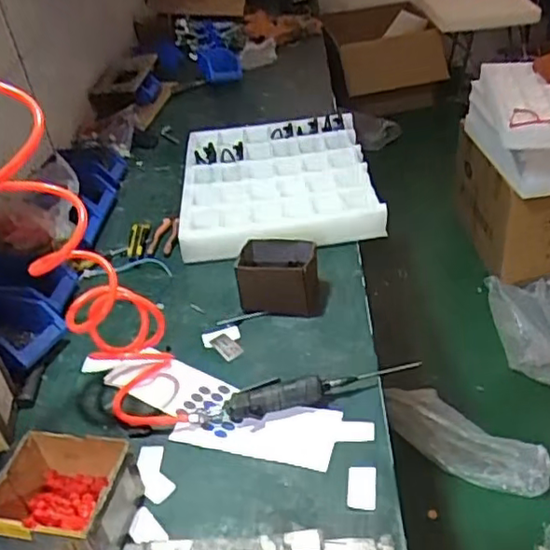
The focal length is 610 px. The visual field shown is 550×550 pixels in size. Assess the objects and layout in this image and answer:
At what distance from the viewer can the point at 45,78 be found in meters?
1.427

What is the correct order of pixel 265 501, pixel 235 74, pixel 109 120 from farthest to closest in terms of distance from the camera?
pixel 235 74
pixel 109 120
pixel 265 501

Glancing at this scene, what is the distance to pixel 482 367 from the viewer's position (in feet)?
6.450

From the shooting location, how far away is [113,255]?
4.215 ft

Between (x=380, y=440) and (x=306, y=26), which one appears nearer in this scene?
(x=380, y=440)

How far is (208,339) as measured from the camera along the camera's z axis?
3.541 feet

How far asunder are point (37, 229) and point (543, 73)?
71.64 inches

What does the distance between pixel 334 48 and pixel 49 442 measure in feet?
7.849

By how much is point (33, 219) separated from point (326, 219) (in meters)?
0.575

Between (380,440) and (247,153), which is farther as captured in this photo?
(247,153)

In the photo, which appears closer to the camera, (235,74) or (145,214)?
(145,214)

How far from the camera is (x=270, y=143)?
4.973 feet

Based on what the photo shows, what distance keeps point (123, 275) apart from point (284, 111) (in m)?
1.157

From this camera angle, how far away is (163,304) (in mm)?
1175

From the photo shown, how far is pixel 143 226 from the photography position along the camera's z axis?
1.345 metres

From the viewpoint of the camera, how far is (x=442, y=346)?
82.54 inches

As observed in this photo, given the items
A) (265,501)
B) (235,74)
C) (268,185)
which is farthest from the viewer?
(235,74)

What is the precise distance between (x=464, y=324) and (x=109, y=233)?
1404mm

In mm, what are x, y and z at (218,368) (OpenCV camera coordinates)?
(-96, 160, 1046)

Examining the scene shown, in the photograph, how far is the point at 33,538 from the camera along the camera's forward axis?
732 millimetres

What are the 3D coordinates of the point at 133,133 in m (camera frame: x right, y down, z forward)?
(-0.365, -0.366, 1.597)

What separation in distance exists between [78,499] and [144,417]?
150 millimetres

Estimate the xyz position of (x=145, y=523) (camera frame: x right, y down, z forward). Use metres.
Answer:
(-0.171, 0.329, 0.816)
